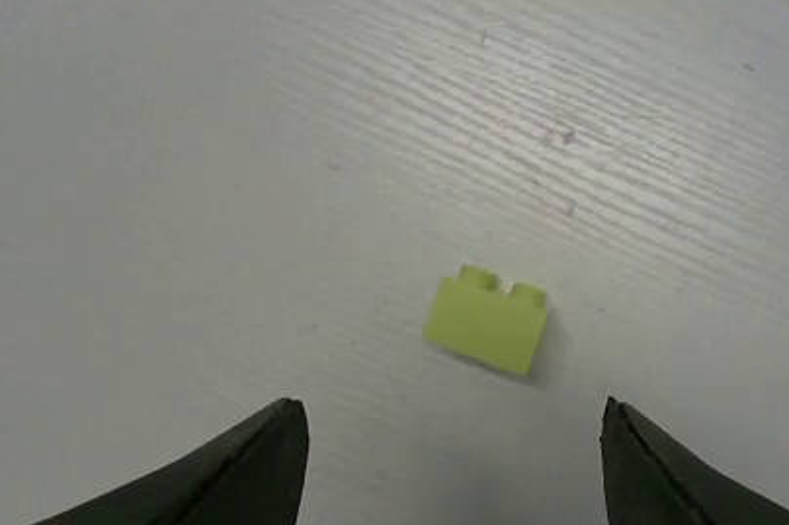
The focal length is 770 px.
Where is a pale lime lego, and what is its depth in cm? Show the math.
Location: (491, 324)
Edge pixels: (434, 298), (539, 336)
Apparent span = √((539 - 434)² + (336 - 298)²) = 112 px
Actual span ≈ 3.1 cm
Depth = focal length × actual span / apparent span = 770 × 3.1 / 112 = 21.3 cm
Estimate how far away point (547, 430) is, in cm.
24.7
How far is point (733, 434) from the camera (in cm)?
24.0
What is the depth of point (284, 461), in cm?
13.5
